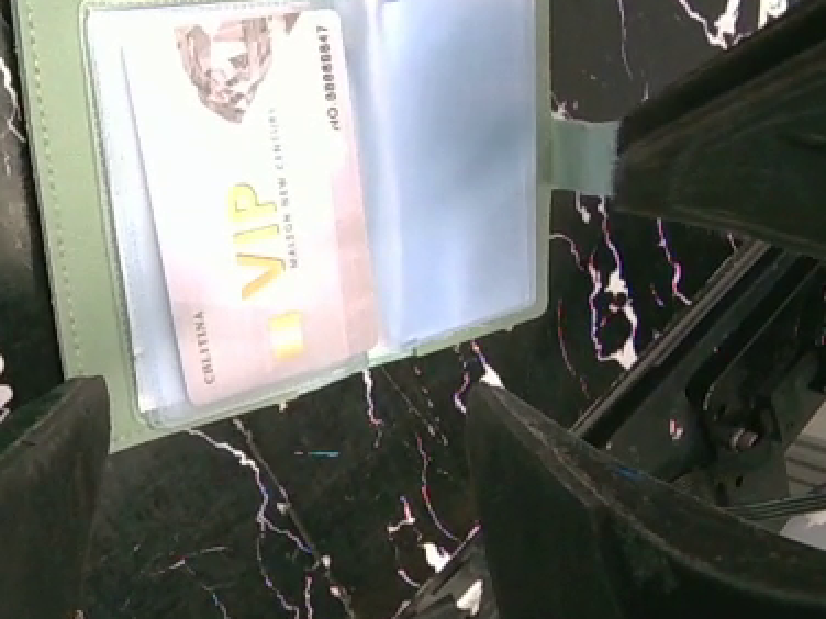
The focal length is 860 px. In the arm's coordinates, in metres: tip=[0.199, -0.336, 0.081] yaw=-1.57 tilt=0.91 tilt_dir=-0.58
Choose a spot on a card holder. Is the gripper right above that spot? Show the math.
Card holder: pixel (431, 62)
Going straight down, the gripper lands at: (143, 347)
Offset right in the image ≈ 0.081 m
Offset up in the image ≈ 0.069 m
Image right, in the arm's axes = (cos(yaw), sin(yaw)) = (cos(-1.57), sin(-1.57)) = (0.001, -1.000)
Image up, in the arm's axes = (-sin(yaw), cos(yaw)) = (1.000, 0.001)
Move = offset right × image right + offset up × image up = 0.081 × (0.001, -1.000) + 0.069 × (1.000, 0.001) = (0.069, -0.081) m
Goal = tip + move = (0.199, -0.336) + (0.069, -0.081) = (0.268, -0.417) m
Distance to move = √(0.069² + (-0.081)²) = 0.106 m
Lined up (within 0.02 m)? 0.106 ≥ 0.02, so no
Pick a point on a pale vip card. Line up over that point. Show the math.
Pale vip card: pixel (240, 104)
Going straight down, the gripper lands at: (143, 347)
Offset right in the image ≈ 0.024 m
Offset up in the image ≈ 0.055 m
Image right, in the arm's axes = (cos(yaw), sin(yaw)) = (cos(-1.57), sin(-1.57)) = (0.001, -1.000)
Image up, in the arm's axes = (-sin(yaw), cos(yaw)) = (1.000, 0.001)
Move = offset right × image right + offset up × image up = 0.024 × (0.001, -1.000) + 0.055 × (1.000, 0.001) = (0.055, -0.024) m
Goal = tip + move = (0.199, -0.336) + (0.055, -0.024) = (0.254, -0.360) m
Distance to move = √(0.055² + (-0.024)²) = 0.060 m
Already lined up (within 0.02 m)? 0.060 ≥ 0.02, so no
